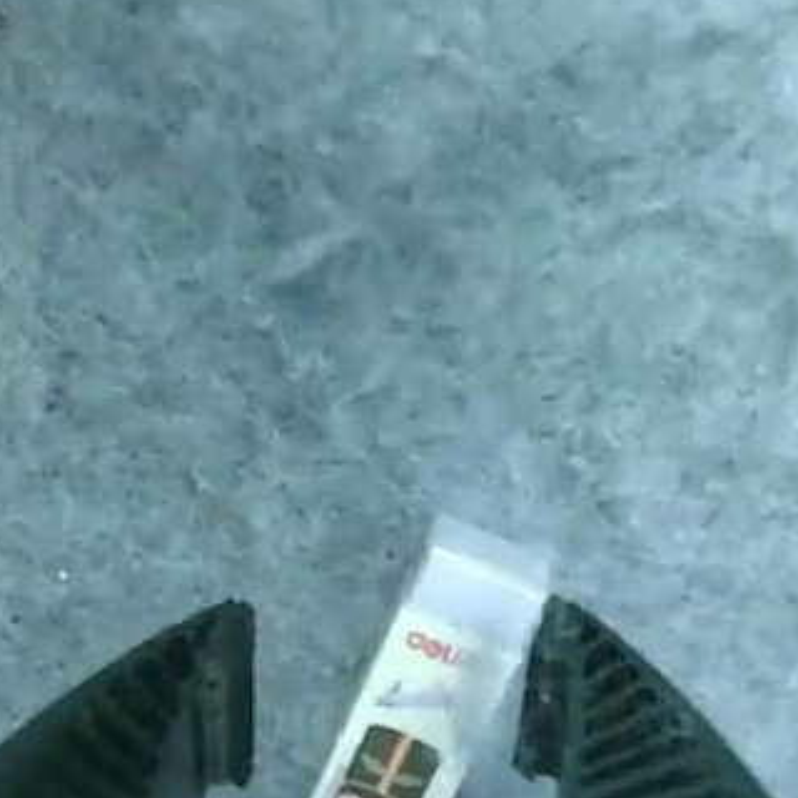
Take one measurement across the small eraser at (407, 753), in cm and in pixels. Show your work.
True span ≈ 1.6 cm
Opposite edges: (345, 724), (463, 779)
Apparent span = √((463 − 345)² + (779 − 724)²) = 130 px
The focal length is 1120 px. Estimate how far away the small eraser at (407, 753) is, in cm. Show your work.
Depth = focal length × true span ÷ apparent span = 1120 × 1.6 ÷ 130 = 13.8 cm
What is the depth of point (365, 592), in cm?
15.3
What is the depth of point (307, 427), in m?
0.150
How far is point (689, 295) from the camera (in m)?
0.139
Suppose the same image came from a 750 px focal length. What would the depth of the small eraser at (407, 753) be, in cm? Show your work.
Depth = focal length × true span ÷ apparent span = 750 × 1.6 ÷ 130 = 9.2 cm
